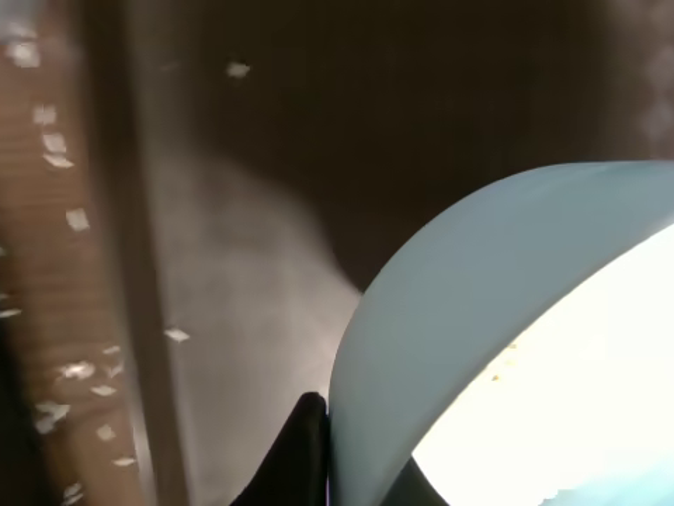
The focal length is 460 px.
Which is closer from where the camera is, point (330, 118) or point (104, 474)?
point (330, 118)

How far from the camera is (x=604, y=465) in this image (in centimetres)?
11.4

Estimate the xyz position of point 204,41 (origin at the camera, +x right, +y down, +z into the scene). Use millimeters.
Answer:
(-43, -68, 146)

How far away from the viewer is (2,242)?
0.159 m

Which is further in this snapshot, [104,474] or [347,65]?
[104,474]

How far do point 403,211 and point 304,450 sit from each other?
10.9cm

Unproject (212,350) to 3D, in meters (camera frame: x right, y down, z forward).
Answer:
(-0.047, 0.037, 0.172)

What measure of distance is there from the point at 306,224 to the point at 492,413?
0.285 feet

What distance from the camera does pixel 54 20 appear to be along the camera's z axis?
0.466 ft

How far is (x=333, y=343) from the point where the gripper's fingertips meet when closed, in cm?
7.9

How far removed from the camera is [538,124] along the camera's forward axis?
0.159m

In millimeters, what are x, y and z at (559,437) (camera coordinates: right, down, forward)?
(55, 45, 111)

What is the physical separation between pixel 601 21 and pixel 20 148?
7.87 inches

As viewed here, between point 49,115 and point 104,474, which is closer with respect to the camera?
point 49,115

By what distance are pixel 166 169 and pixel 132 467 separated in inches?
4.76

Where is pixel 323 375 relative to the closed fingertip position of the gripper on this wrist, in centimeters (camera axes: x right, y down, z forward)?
(-0.5, 1.4, 8.1)

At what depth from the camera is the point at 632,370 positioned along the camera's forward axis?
4.17 inches

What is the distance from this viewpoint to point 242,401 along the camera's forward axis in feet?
0.583

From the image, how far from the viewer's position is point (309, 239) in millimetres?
164

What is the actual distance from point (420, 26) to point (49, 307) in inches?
6.42

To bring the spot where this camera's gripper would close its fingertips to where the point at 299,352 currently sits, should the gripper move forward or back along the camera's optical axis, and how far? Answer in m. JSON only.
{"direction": "forward", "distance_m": 0.079}

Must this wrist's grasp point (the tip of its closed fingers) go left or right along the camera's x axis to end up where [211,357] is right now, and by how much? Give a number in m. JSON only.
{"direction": "left", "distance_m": 0.047}

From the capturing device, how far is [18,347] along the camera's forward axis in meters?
0.168

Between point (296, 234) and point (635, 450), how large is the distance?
117mm

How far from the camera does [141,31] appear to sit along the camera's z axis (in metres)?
0.144
